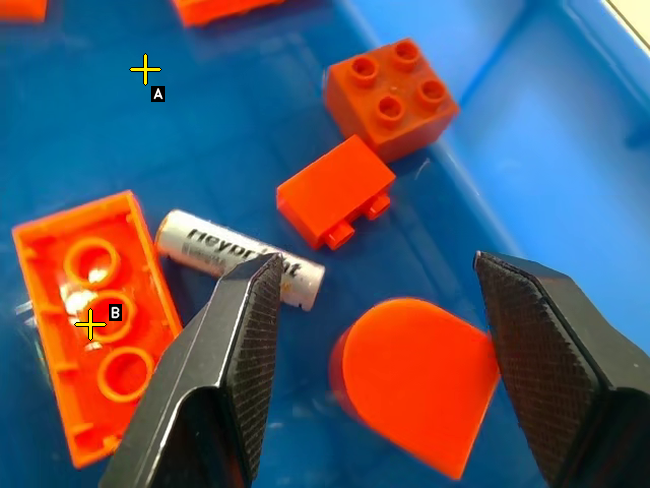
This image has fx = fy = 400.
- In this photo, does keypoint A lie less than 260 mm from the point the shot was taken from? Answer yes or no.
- yes
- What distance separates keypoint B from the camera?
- 97 mm
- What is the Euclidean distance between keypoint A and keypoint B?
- 86 mm
